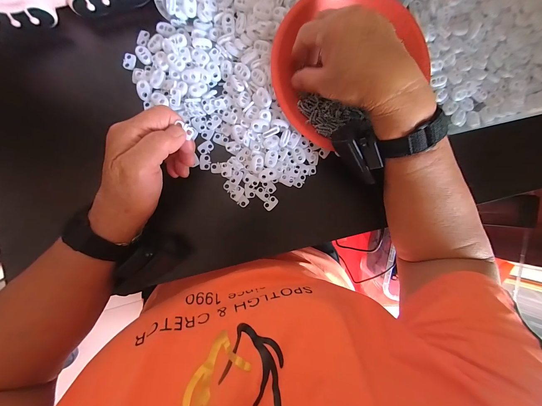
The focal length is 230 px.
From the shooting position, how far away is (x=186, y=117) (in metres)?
0.280

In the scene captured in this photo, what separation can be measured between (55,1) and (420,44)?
0.416m

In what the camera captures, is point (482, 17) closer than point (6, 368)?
No

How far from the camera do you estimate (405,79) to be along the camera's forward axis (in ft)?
0.664

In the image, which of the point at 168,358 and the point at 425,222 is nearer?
the point at 168,358

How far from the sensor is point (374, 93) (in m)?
0.210

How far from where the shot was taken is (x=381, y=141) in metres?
0.238

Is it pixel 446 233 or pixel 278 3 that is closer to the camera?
pixel 446 233

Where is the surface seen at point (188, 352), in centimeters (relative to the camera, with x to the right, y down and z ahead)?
(-6.7, 12.1, 19.0)

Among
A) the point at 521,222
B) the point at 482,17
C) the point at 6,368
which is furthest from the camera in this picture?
the point at 521,222

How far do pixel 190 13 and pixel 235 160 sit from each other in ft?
0.572

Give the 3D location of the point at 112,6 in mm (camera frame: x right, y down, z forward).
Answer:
(-178, -222, 264)

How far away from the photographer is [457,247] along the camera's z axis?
24.1cm

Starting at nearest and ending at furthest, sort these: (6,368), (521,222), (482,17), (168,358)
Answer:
(168,358)
(6,368)
(482,17)
(521,222)

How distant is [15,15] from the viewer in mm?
240

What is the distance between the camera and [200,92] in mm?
280

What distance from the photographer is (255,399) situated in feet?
0.524

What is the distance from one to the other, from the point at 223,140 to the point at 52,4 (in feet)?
0.747

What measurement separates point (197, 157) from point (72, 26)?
0.683ft

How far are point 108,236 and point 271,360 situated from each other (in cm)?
17.3

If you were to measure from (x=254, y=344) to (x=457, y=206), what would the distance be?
0.235m

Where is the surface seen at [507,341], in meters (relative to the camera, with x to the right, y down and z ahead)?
(0.173, 0.101, 0.171)

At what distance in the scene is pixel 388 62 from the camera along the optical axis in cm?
20.1
